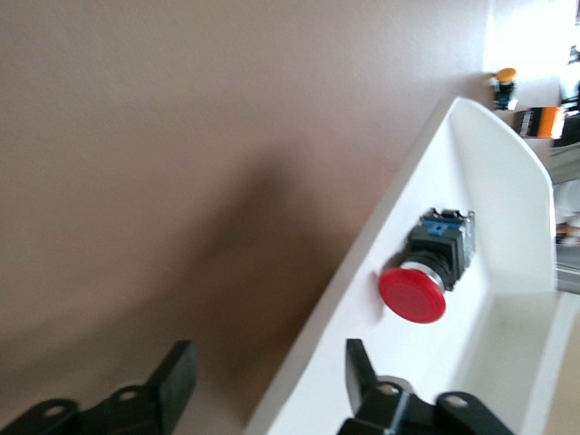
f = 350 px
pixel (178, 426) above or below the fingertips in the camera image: below
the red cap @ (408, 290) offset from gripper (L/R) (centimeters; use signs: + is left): -7.3
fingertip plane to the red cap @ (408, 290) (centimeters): 2.9
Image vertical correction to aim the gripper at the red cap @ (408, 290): up
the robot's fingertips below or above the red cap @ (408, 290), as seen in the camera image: below
